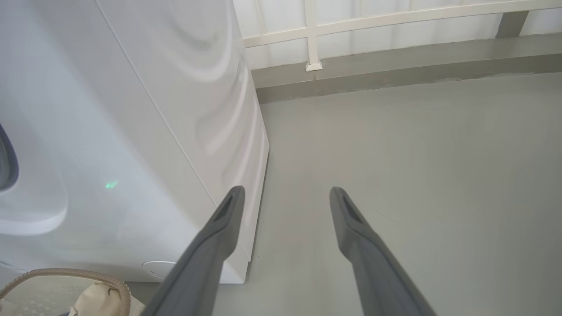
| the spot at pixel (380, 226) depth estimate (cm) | 47.3 |
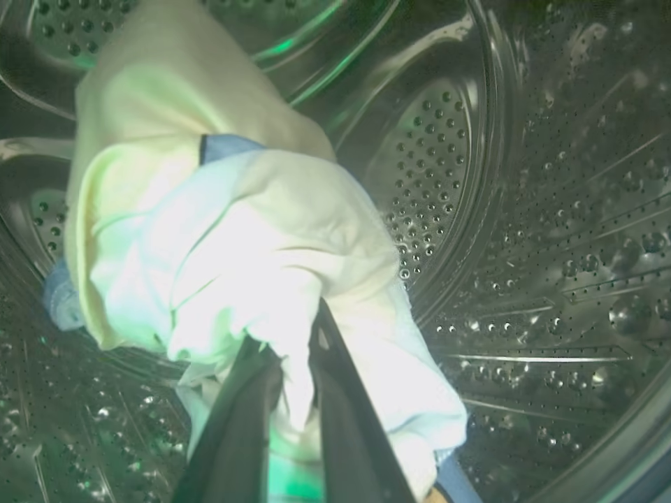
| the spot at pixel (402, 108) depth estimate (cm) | 35.2 |
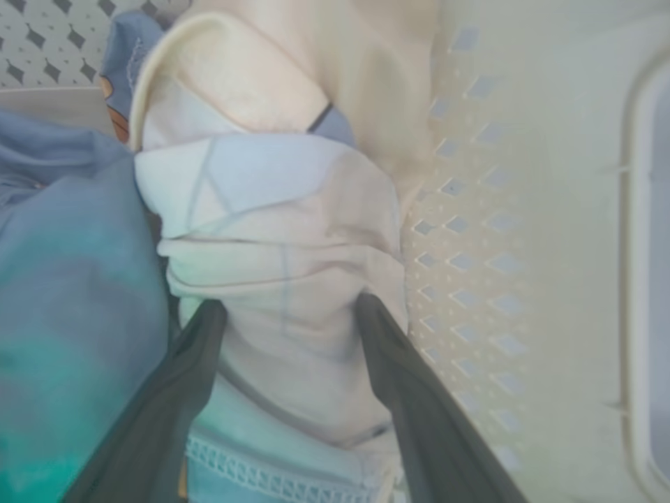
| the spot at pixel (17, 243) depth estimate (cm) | 8.3 |
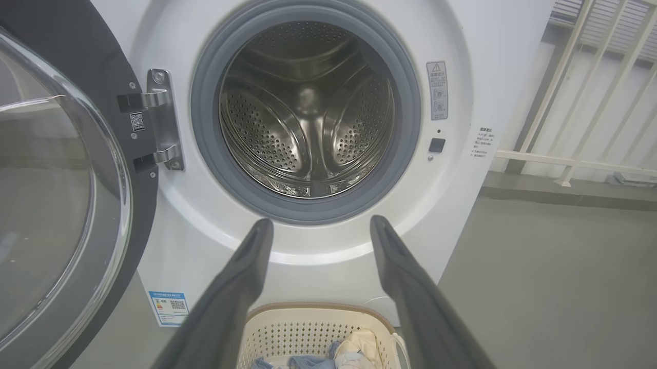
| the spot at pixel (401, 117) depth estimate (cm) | 38.5 |
